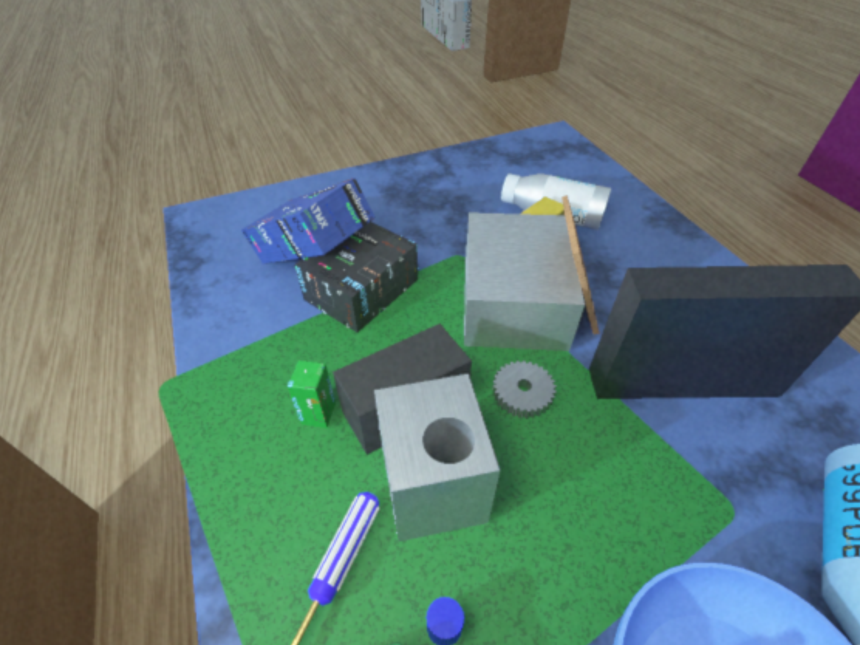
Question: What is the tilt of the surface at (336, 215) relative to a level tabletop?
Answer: 59 deg

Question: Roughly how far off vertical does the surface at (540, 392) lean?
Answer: 89 deg

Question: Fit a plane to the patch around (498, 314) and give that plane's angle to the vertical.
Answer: 0 deg

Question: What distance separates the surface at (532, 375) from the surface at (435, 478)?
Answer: 6 inches

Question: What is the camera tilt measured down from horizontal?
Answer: 47 deg

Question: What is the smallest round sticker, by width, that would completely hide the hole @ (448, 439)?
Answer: 1 inch

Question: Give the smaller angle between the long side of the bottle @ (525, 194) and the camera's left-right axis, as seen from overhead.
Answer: 23 deg

